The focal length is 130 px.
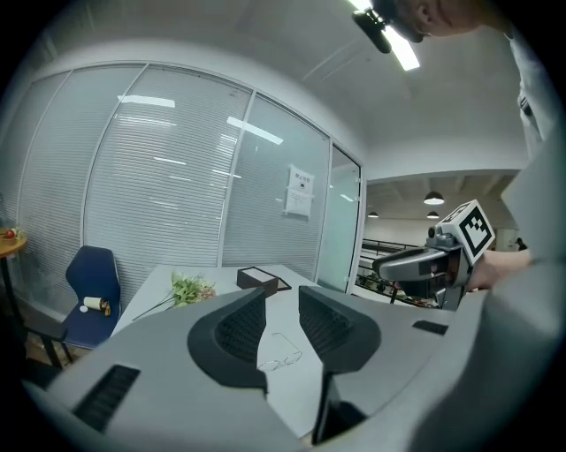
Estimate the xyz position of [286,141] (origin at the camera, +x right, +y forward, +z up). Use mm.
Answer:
(50, 1202, 815)

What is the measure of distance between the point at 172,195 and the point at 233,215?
46.0 centimetres

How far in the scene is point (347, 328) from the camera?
0.06 metres

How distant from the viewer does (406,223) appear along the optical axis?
2.93 metres

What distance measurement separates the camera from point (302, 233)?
136.2 centimetres

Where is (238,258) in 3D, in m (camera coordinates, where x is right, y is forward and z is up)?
(-0.346, 1.014, -0.277)

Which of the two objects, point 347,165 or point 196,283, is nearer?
point 196,283

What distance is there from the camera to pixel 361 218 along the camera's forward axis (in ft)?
6.88

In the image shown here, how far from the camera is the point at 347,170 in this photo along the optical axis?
6.324ft

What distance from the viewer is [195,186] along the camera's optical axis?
2.659ft

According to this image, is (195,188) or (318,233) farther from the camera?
(318,233)

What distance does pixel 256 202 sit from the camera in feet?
3.52

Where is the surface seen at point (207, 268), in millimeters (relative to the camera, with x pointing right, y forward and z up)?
(-518, 832, -316)

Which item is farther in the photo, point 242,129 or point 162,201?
point 242,129

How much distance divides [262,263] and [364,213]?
6.526 ft

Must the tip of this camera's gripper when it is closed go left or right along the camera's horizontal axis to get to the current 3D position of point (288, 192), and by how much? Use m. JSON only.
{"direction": "right", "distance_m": 0.056}

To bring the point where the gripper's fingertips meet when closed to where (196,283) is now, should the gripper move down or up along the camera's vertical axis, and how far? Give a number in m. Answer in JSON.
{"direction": "down", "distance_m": 0.184}

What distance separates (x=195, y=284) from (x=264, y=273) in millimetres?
378

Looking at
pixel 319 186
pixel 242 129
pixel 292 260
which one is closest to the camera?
pixel 242 129

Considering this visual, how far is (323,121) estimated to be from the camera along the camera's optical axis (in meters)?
1.50

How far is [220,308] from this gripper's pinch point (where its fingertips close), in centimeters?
6.1

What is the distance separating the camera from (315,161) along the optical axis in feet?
4.69

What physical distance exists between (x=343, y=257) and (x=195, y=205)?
2.02 m

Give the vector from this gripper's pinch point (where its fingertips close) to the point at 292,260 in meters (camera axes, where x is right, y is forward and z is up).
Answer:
(0.096, 1.201, -0.324)

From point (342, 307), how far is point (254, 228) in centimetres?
104.3

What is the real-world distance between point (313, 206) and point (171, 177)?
1308 millimetres

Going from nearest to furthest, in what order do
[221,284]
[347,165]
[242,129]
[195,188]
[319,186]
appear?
[221,284], [195,188], [242,129], [319,186], [347,165]
